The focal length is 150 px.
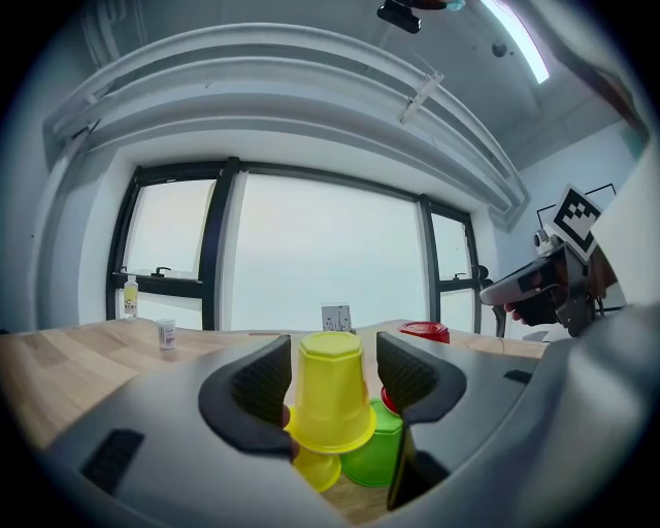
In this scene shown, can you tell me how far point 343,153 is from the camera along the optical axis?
0.912 metres

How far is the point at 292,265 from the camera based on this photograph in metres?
0.976

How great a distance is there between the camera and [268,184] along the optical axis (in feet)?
3.303

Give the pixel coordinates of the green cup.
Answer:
(380,444)

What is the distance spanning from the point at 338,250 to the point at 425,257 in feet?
2.751

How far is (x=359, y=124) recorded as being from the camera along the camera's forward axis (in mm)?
879

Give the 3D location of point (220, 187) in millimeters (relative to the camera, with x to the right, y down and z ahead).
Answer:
(-714, -467, 817)

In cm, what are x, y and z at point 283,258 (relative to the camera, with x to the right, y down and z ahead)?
(-31.1, -1.1, 96.6)

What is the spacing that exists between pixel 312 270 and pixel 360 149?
2.813ft

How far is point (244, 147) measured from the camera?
79.7 centimetres

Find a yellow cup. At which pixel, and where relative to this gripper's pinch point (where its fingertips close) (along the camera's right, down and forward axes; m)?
(333, 391), offset (-0.007, 0.038, -0.020)

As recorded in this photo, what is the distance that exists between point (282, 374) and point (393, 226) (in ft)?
4.470

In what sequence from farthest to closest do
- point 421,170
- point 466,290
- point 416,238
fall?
point 466,290 → point 416,238 → point 421,170

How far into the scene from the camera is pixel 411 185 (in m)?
1.225

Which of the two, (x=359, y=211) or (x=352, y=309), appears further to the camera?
(x=359, y=211)

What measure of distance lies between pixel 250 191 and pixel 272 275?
61.3 cm

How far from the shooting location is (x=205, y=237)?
2.483ft

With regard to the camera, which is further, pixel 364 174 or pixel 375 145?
pixel 364 174

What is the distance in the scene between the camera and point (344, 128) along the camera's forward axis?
880 mm
